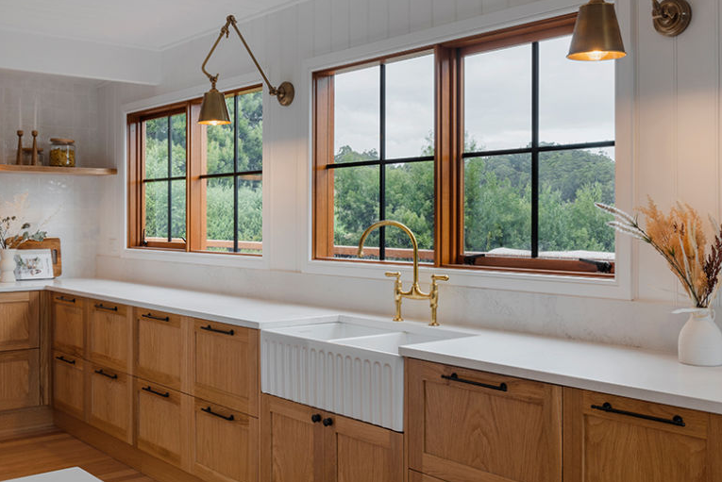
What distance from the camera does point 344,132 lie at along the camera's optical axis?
12.6 ft

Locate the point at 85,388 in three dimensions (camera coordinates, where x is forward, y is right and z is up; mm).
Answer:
(4600, -1685, -900)

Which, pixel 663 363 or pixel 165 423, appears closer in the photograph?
pixel 663 363

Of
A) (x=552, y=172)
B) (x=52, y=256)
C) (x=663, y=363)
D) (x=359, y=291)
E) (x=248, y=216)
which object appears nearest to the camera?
(x=663, y=363)

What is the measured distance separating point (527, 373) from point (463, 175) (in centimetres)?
125

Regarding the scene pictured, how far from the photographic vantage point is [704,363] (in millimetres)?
2255

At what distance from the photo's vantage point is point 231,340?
3.35 m

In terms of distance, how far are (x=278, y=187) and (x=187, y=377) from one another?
1.12 meters

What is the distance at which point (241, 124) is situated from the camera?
4518mm

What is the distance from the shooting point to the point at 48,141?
18.5 feet

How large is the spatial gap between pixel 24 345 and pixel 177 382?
1722 mm

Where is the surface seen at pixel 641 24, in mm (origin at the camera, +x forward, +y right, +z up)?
(2577, 949, 736)

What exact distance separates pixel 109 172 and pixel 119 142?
0.23m

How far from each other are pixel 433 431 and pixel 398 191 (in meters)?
1.35

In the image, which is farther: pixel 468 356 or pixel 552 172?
pixel 552 172

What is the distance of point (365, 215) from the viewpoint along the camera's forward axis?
3.73 meters

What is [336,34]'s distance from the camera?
3736mm

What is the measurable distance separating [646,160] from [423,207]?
3.56 feet

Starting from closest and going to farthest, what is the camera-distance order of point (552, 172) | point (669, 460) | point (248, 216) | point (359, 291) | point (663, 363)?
point (669, 460), point (663, 363), point (552, 172), point (359, 291), point (248, 216)

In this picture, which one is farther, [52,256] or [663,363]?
[52,256]

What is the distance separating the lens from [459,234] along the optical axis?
328 cm

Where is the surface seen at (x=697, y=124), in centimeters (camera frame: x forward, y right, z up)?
(245, 108, 38)

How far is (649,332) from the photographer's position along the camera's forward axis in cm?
255
